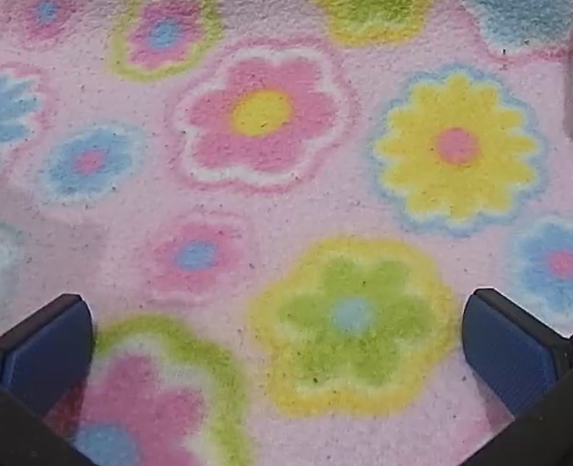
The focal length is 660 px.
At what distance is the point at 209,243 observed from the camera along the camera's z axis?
0.179m

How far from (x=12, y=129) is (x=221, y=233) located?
3.78 inches

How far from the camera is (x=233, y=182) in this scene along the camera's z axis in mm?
196

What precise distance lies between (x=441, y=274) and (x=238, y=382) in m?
0.059

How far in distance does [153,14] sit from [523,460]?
22.9 centimetres

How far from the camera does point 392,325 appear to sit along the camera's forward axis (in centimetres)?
15.6

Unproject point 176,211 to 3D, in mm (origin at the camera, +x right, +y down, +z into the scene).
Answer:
(-32, -6, 189)

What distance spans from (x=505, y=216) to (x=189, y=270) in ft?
0.289

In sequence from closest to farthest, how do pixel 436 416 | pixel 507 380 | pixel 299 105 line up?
pixel 507 380 < pixel 436 416 < pixel 299 105

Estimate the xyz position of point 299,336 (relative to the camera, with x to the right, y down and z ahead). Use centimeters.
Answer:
(0.3, 2.5, 15.5)

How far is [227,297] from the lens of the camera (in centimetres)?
16.5

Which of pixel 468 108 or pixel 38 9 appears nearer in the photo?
pixel 468 108

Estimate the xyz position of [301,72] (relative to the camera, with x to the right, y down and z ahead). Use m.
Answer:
(0.005, -0.057, 0.229)

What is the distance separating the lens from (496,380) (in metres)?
0.123

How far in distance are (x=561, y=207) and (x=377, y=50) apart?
0.091 metres

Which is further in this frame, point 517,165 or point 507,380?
point 517,165

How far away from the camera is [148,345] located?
0.156 meters

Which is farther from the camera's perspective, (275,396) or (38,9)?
(38,9)

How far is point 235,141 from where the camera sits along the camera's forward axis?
209 mm

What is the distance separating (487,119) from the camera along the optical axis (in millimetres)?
207

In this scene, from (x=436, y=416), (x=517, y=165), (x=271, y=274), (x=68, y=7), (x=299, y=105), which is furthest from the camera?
(x=68, y=7)

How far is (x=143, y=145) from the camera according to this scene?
210mm

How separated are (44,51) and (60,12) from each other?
19 millimetres
